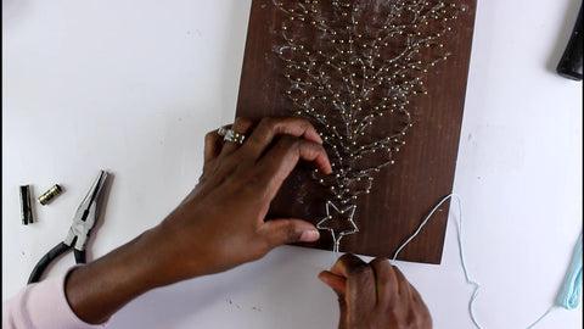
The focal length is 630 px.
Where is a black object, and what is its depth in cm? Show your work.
Location: (74, 230)
Endpoints: (31, 283), (106, 173)
Span in the image = sqrt((106 - 31)**2 + (283 - 173)**2) = 133 px
True span ~ 15.0 cm
Distance from the camera = focal length * true span / span in the image = 630 * 15.0 / 133 = 71.1 cm
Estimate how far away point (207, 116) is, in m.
0.720
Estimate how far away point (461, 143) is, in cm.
69.3
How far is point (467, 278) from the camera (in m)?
0.693
